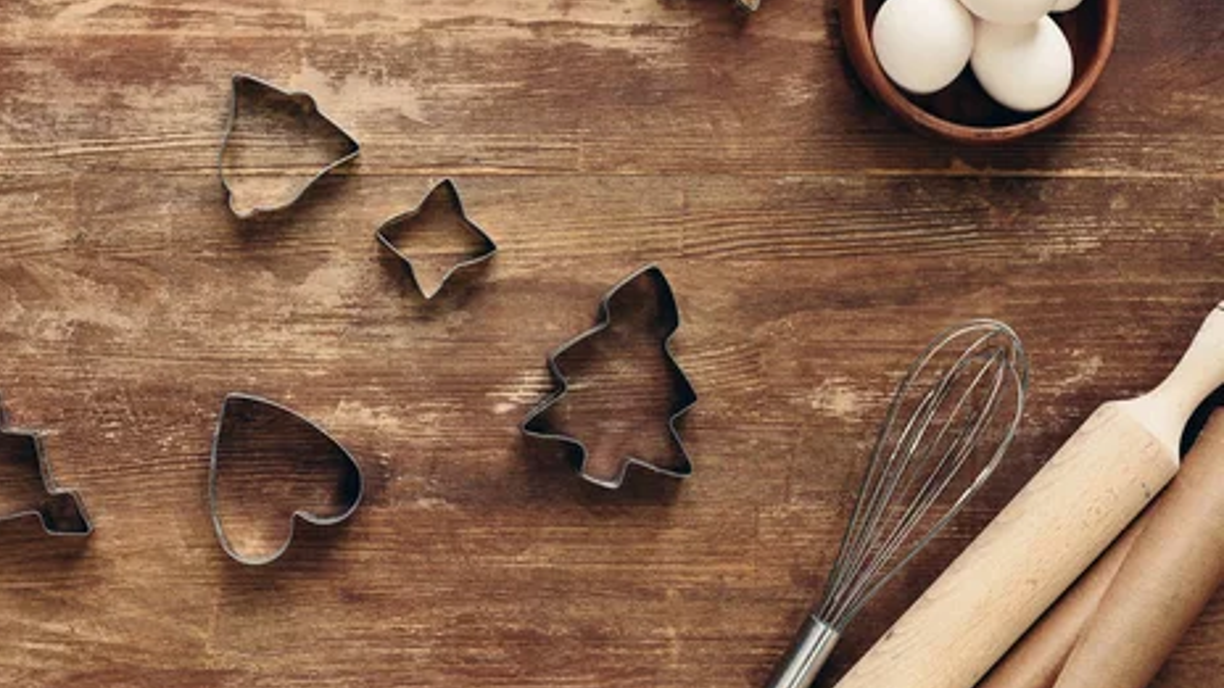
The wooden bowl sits 0.923 m from the camera.
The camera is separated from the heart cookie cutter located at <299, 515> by 0.922 m.
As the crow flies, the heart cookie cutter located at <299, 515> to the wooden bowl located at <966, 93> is 0.344 m.
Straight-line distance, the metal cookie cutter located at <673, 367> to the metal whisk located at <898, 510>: 0.121 m.
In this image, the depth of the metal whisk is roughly 0.941 m.
